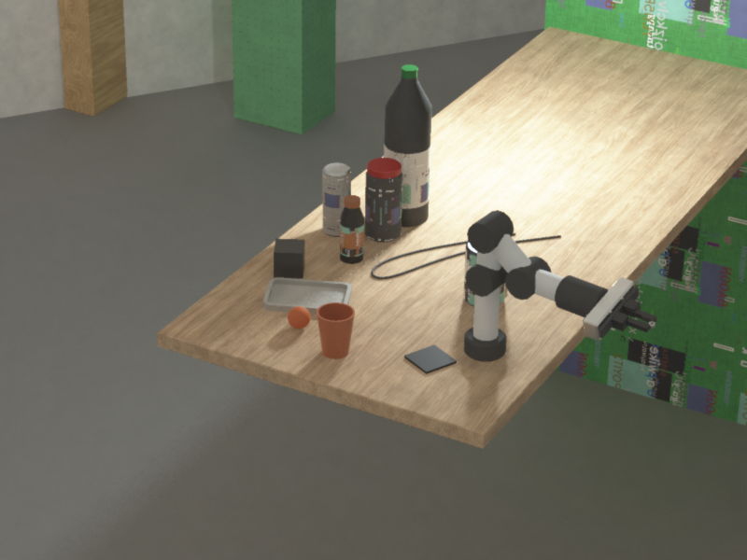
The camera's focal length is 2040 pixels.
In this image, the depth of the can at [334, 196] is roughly 3.82 metres.
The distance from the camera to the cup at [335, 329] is 3.44 metres.
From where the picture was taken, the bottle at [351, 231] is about 3.74 metres away.
